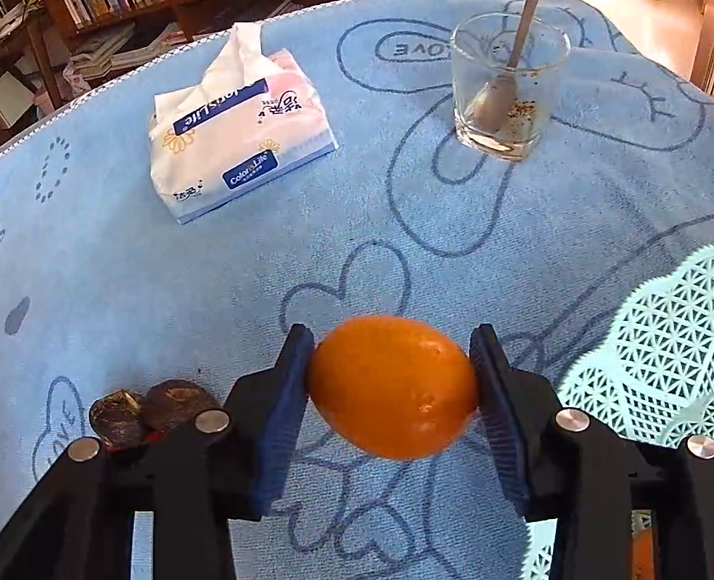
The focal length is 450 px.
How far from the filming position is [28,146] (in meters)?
0.388

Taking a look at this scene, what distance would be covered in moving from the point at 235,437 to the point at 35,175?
459mm

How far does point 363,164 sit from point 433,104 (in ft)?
0.249

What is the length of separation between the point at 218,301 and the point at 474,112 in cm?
19.4

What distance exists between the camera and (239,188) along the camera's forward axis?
29.0 centimetres

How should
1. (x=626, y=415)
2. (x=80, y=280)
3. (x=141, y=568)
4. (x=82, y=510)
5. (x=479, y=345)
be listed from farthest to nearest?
(x=80, y=280) → (x=141, y=568) → (x=626, y=415) → (x=479, y=345) → (x=82, y=510)

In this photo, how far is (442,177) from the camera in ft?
0.871

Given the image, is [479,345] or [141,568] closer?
[479,345]

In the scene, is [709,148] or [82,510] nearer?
[82,510]

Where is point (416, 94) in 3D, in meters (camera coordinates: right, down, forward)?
(0.044, -0.149, 0.315)

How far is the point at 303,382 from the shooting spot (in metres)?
0.112

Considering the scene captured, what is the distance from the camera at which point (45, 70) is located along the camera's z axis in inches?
57.16

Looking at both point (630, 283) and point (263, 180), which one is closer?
point (630, 283)

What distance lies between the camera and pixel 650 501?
6.2 centimetres

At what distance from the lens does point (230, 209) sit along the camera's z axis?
0.294 meters

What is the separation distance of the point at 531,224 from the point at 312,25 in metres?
0.277

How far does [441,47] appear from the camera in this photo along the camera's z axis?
0.327 metres

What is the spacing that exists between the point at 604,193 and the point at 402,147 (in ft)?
0.447

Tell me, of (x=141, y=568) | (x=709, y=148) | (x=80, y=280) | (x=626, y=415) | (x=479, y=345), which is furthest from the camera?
(x=80, y=280)

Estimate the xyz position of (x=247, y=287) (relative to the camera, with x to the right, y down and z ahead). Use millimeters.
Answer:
(-65, 0, 260)

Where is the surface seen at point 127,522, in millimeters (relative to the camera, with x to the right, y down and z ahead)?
(-42, 44, 67)

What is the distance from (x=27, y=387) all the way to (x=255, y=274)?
8.09 inches

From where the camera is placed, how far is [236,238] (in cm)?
27.9
